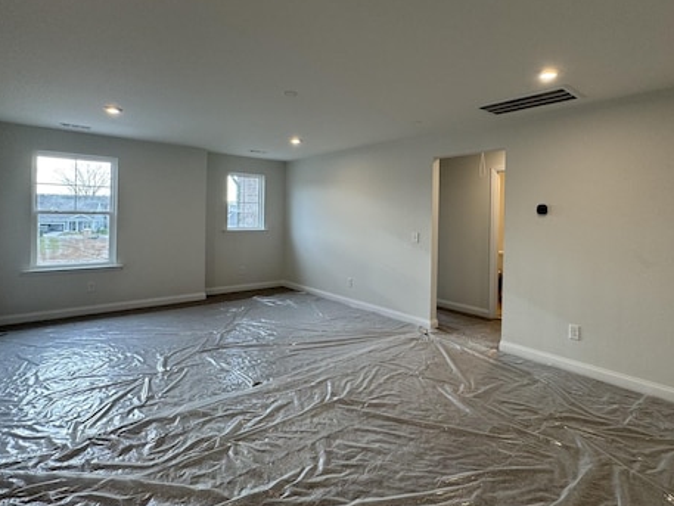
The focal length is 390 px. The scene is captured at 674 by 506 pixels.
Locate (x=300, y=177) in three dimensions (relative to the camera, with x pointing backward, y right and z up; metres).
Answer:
(-7.11, -0.66, 1.43)

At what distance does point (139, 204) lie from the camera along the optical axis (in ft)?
19.3

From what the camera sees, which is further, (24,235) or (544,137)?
(24,235)

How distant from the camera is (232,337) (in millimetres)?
4557

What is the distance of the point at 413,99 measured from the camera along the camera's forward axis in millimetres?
3305

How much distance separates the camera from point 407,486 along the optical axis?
6.89 feet

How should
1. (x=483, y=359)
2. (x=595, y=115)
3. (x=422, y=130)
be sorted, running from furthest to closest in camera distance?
(x=422, y=130) > (x=483, y=359) > (x=595, y=115)

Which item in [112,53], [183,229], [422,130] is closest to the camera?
[112,53]

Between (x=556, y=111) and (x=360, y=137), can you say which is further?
(x=360, y=137)

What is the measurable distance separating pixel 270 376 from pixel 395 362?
1168 millimetres

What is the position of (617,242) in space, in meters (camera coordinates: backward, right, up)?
(-3.12, 2.41, 0.10)

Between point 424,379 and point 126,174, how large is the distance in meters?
4.96

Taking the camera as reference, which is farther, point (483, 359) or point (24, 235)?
point (24, 235)

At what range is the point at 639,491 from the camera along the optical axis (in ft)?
6.50

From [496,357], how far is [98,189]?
5562 millimetres

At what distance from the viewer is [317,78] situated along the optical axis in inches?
115

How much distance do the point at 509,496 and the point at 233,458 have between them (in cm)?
150

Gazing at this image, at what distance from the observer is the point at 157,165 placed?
19.5 ft

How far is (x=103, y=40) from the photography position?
8.00 feet

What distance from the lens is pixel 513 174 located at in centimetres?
381

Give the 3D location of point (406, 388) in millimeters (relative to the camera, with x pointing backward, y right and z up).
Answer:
(-3232, 581, -1082)

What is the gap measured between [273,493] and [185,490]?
1.46 ft

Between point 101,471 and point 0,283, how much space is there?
4031 mm
